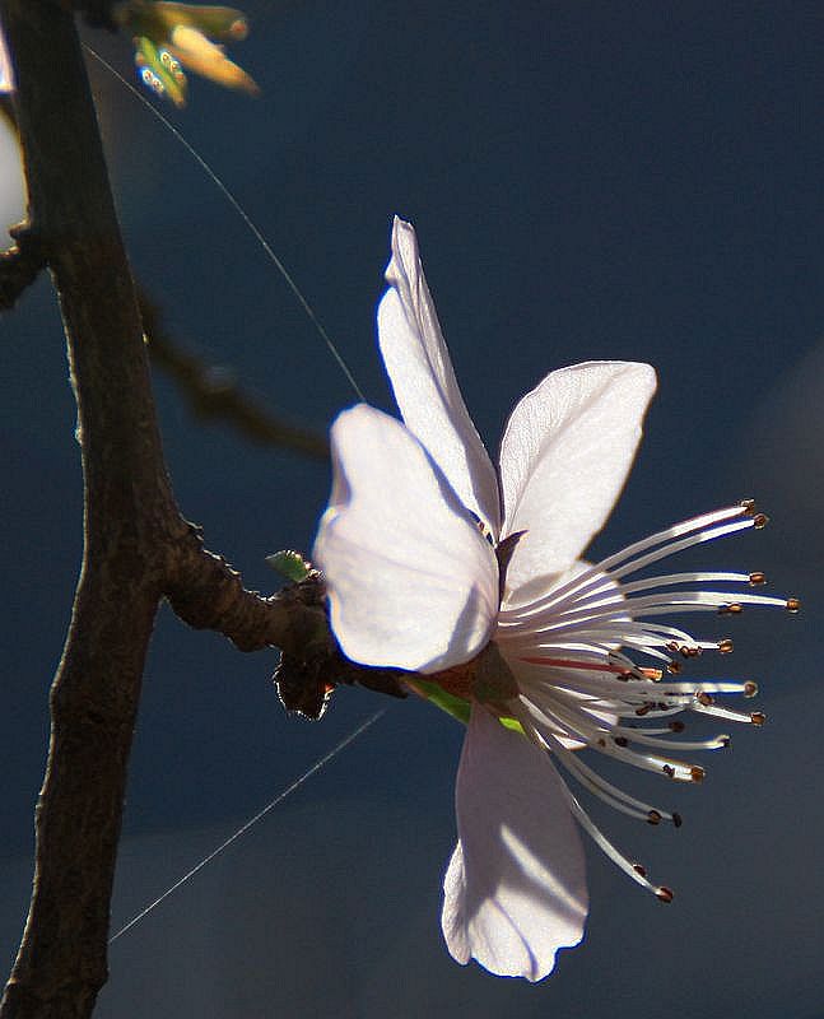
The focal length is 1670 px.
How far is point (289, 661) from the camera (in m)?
0.083
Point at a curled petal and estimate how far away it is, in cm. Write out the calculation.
Position in the image: (432, 380)
Opposite edges: (396, 217), (496, 535)
Apparent span = √((496 - 396)² + (535 - 217)²) = 333 px
Actual span ≈ 1.7 cm
Depth = focal length × actual span / apparent span = 1670 × 1.7 / 333 = 8.5 cm
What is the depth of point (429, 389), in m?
0.082
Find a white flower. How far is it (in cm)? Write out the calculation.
Position in the image: (517, 612)
Opposite edges: (405, 224), (578, 938)
Apparent span = √((578 - 405)² + (938 - 224)²) = 735 px
Actual span ≈ 3.7 cm
Depth = focal length × actual span / apparent span = 1670 × 3.7 / 735 = 8.4 cm
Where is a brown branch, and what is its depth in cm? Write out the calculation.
Position in the image: (223, 392)
Opposite edges: (140, 312), (327, 459)
Apparent span = √((327 - 140)² + (459 - 312)²) = 238 px
Actual span ≈ 1.3 cm
Depth = focal length × actual span / apparent span = 1670 × 1.3 / 238 = 9.1 cm
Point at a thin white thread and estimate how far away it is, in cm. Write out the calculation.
Position in the image: (241, 214)
Opposite edges: (85, 43), (366, 398)
Apparent span = √((366 - 85)² + (398 - 43)²) = 453 px
Actual span ≈ 2.5 cm
Depth = focal length × actual span / apparent span = 1670 × 2.5 / 453 = 9.2 cm
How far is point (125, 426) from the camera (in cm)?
7.2
